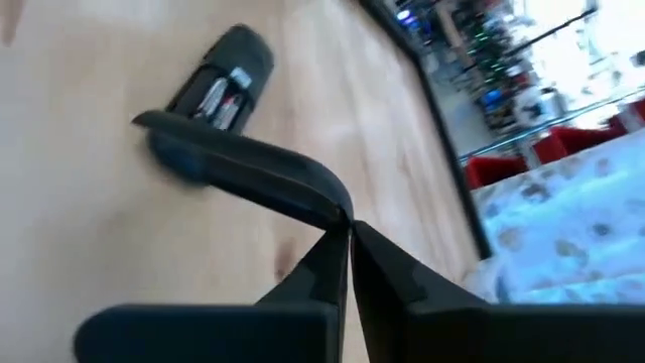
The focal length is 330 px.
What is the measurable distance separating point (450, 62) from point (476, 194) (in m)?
2.79

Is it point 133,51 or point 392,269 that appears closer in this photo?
point 392,269

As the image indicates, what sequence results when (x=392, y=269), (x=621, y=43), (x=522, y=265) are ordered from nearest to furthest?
(x=392, y=269) → (x=522, y=265) → (x=621, y=43)

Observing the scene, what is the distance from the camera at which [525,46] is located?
3.43m

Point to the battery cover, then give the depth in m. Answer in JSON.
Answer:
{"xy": [242, 172], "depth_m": 0.106}

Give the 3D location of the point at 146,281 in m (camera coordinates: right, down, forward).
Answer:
(-0.073, 0.042, 0.137)

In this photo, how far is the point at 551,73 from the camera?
3.34 metres

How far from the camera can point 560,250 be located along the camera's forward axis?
1251mm

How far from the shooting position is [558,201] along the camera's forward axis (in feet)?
4.44

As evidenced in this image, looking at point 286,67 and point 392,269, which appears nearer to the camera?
point 392,269

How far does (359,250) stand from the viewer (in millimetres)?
87

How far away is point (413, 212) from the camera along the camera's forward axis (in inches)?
15.58

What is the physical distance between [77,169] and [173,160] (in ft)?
0.14

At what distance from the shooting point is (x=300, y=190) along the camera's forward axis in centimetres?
10.2

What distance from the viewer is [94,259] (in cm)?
12.6

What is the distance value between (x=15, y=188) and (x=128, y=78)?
0.249ft

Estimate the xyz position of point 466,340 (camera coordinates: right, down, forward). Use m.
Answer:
(0.018, 0.019, 0.039)

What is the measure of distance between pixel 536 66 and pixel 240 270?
13.687 feet
